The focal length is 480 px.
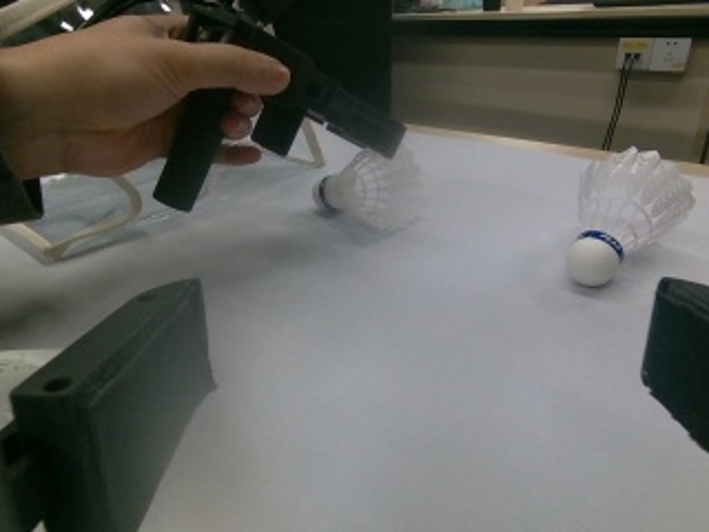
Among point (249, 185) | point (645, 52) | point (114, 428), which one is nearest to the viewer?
point (114, 428)

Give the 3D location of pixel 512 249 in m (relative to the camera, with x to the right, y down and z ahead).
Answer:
(0.098, -0.010, 0.291)

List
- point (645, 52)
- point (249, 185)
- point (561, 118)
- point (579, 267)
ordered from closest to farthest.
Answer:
point (579, 267) → point (249, 185) → point (645, 52) → point (561, 118)

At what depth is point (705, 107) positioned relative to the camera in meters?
1.208

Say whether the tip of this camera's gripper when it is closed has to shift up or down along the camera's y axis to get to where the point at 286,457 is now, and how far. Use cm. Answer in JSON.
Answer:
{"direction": "down", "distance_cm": 6.2}

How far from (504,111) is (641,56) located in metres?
0.420

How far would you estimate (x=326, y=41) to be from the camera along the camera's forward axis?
49.17 inches

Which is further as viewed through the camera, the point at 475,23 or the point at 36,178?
the point at 475,23

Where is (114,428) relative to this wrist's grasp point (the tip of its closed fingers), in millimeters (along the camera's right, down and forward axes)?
(-47, 15, -47)

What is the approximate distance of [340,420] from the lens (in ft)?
0.612

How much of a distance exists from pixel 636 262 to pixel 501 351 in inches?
4.54

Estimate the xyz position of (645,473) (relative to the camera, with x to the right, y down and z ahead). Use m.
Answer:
(0.096, 0.068, 0.151)

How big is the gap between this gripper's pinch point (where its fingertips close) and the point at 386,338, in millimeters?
119

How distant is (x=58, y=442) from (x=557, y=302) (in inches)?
8.88

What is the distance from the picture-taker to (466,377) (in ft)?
0.654

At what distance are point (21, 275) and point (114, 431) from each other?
31.0 cm

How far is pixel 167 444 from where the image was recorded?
0.081 meters

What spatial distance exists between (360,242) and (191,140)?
118 mm

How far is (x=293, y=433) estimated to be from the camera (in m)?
0.183

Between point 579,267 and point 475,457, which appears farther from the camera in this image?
point 579,267

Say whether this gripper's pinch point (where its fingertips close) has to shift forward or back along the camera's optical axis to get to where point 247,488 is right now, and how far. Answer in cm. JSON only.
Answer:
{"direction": "forward", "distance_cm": 5.3}

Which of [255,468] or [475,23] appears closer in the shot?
[255,468]

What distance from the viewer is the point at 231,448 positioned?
180 millimetres

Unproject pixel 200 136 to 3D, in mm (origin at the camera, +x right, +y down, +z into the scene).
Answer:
(-86, -73, 277)

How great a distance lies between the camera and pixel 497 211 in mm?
341

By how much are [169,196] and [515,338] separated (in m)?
0.205

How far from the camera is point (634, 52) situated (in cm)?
124.2
